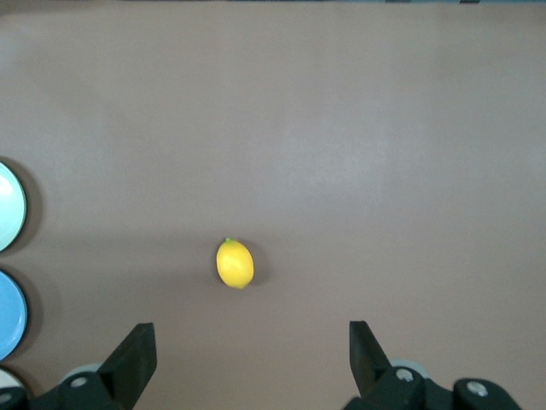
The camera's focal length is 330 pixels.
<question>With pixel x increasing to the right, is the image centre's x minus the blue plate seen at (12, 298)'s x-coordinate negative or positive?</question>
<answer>Positive</answer>
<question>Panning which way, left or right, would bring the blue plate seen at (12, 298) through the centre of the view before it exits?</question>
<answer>Left</answer>
